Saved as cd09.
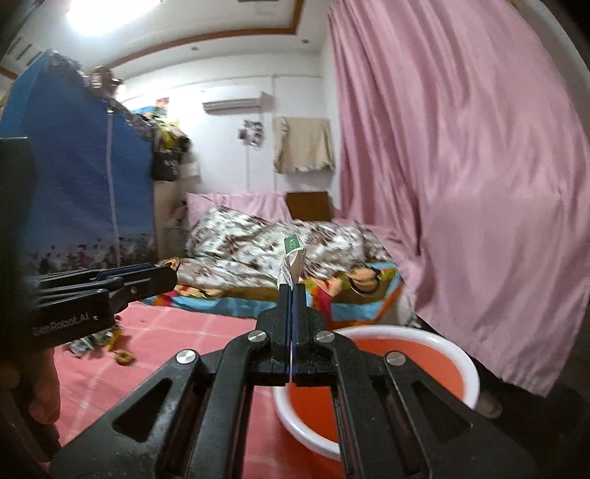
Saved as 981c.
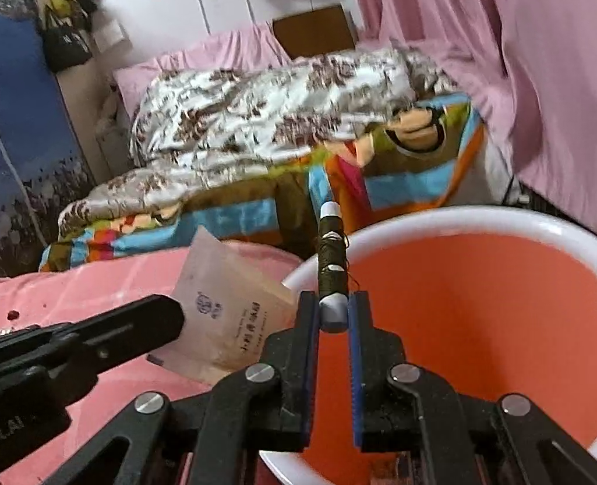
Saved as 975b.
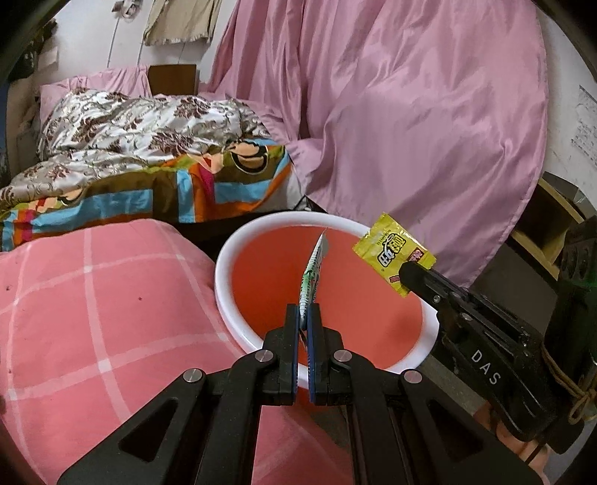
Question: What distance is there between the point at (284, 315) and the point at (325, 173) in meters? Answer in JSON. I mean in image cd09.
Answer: {"estimate_m": 2.91}

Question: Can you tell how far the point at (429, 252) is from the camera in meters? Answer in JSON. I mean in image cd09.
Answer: {"estimate_m": 0.58}

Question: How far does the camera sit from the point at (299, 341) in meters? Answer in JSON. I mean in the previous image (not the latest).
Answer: {"estimate_m": 0.10}

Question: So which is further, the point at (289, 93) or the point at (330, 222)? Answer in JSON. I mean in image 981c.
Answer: {"estimate": "point at (289, 93)"}

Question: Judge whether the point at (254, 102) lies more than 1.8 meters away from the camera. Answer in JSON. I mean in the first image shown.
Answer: {"estimate": true}

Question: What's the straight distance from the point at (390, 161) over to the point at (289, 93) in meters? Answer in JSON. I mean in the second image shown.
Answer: {"estimate_m": 0.51}

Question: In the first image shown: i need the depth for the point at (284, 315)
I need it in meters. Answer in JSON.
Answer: {"estimate_m": 0.10}

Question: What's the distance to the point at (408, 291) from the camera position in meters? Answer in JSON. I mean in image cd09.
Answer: {"estimate_m": 0.67}

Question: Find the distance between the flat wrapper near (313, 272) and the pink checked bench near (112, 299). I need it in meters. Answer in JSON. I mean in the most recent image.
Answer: {"estimate_m": 0.16}

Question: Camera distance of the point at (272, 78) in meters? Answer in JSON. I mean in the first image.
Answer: {"estimate_m": 2.71}

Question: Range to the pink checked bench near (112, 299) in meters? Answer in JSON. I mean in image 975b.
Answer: {"estimate_m": 0.14}

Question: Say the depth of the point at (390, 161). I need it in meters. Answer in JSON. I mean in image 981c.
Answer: {"estimate_m": 0.65}

